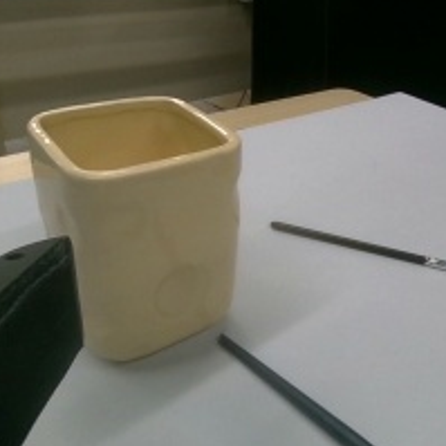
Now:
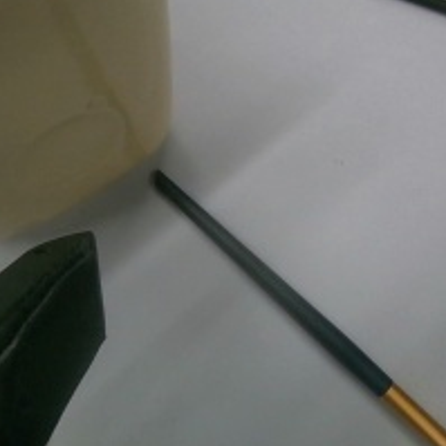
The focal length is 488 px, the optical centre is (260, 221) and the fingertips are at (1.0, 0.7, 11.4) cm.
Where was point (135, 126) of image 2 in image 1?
[207, 299]
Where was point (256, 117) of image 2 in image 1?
[286, 309]
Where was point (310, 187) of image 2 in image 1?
[325, 346]
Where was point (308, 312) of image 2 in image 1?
[326, 416]
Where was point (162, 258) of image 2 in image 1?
[221, 385]
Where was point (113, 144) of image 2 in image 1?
[189, 305]
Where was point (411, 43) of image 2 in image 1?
[383, 274]
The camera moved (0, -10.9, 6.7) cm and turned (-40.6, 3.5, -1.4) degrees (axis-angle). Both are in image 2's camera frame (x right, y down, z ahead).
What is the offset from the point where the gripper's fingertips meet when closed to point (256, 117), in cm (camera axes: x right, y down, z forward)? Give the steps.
In image 1: (286, 309)
Lens distortion: small
With the camera's turn undone = (286, 309) rotated by (40.6, -3.5, 1.4) degrees = (259, -65)
Parallax in y = -65 - 117 = -182 px
Pixels from centre = -65 - 221 = -286 px
Depth = (focal length · move down - pixels from centre · move ahead) / parallax = (488 · (-10.9) - (-286) · 6.7) / (-182) = (-5319.2 - (-1916.2)) / (-182) = -3403 / (-182) = 18.7 cm
Right of the camera = (x - centre x) · depth / focal length = (256 - 260) · 18.7 / 488 = -0.2 cm
Down from the camera = (y - centre y) · depth / focal length = (117 - 221) · 18.7 / 488 = -4.0 cm
Offset = (right, down, depth) - fingertips = (-0.2, -4.0, 18.7) - (1.0, 0.7, 11.4) = (-1.2, -4.7, 7.3) cm
If I closed now, would that point be between the fingertips? no
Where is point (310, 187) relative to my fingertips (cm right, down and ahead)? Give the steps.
In image 1: (325, 346)
Lens distortion: small
With the camera's turn undone = (325, 346) rotated by (40.6, -3.5, 1.4) degrees = (299, -18)
Parallax in y = -18 - 187 = -205 px
Pixels from centre = -18 - 221 = -239 px
Depth = (focal length · move down - pixels from centre · move ahead) / parallax = (488 · (-10.9) - (-239) · 6.7) / (-205) = (-5319.2 - (-1601.3)) / (-205) = -3717.9 / (-205) = 18.1 cm
Right of the camera = (x - centre x) · depth / focal length = (310 - 260) · 18.1 / 488 = 1.9 cm
Down from the camera = (y - centre y) · depth / focal length = (187 - 221) · 18.1 / 488 = -1.3 cm
Offset = (right, down, depth) - fingertips = (1.9, -1.3, 18.1) - (1.0, 0.7, 11.4) = (0.9, -2.0, 6.7) cm
If I closed now, would that point be between the fingertips? no
